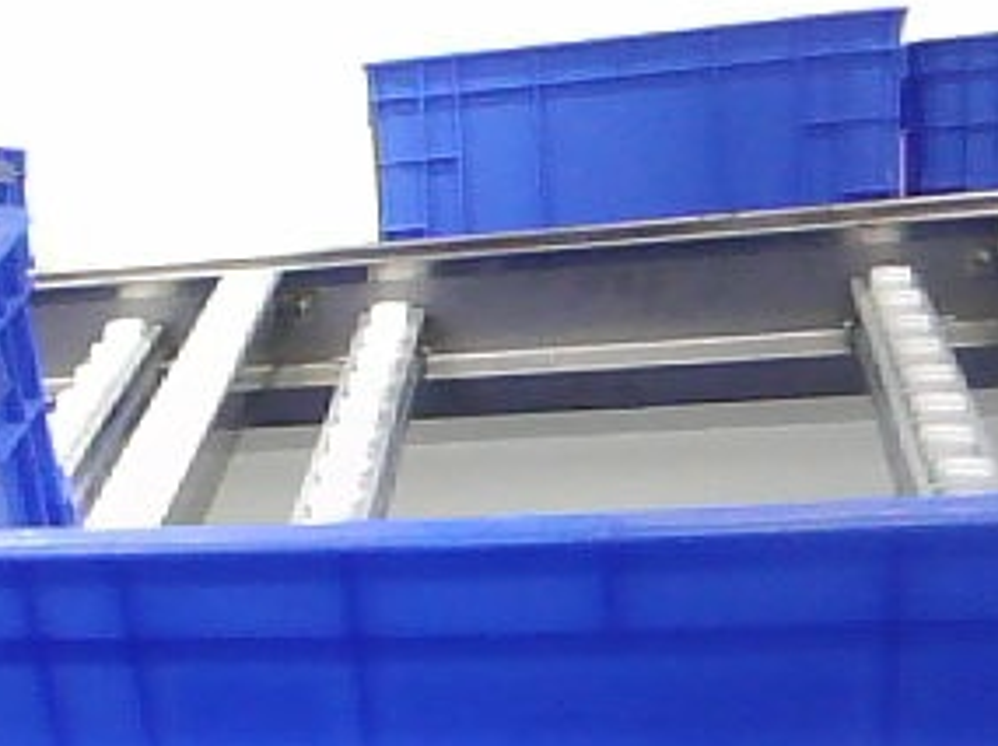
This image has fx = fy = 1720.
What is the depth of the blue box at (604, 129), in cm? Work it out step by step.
Physical size ≈ 41.4 cm
Endpoints: (378, 151), (898, 102)
Size in the image = √((898 − 378)² + (151 − 102)²) = 522 px
Depth = focal length × physical size ÷ size in the image = 1720 × 41.4 ÷ 522 = 136.4 cm
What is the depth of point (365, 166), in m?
1.50
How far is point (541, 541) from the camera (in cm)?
45.0
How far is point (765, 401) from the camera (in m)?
1.08
